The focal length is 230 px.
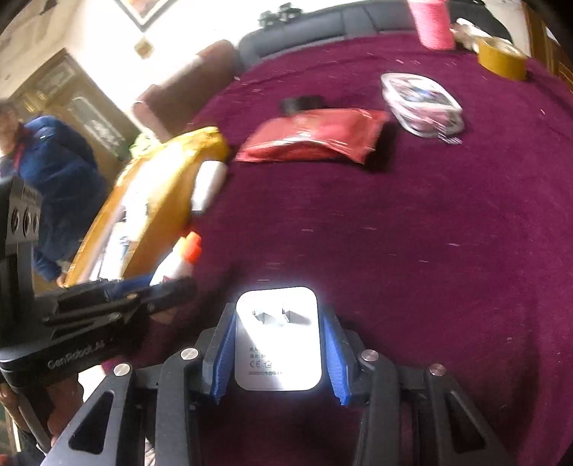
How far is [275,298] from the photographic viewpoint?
0.356 feet

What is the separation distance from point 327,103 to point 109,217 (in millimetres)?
411

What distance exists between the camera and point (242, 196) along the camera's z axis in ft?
0.781

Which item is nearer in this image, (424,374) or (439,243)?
(424,374)

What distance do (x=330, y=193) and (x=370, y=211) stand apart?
4.0 cm

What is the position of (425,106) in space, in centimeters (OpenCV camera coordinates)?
(12.5, -11.5, 16.0)

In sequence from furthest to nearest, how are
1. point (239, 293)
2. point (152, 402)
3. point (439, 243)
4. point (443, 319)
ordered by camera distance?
point (239, 293), point (439, 243), point (443, 319), point (152, 402)

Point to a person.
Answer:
(49, 158)

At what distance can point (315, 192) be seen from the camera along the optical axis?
19.8cm

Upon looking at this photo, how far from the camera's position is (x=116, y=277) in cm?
22.8

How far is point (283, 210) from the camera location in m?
0.202

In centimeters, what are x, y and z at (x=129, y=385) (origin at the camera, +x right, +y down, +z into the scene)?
(-5.0, 4.8, 5.0)

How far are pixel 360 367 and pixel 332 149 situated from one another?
0.173 metres

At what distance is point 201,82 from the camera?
1.274 meters

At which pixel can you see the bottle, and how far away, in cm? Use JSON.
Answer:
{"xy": [184, 259], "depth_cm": 15.9}

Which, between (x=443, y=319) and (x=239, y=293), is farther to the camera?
(x=239, y=293)

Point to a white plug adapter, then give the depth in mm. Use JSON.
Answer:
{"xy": [278, 342], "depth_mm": 95}

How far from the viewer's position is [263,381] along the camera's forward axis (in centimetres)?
8.8

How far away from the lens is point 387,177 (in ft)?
0.573

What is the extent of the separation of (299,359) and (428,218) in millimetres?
125
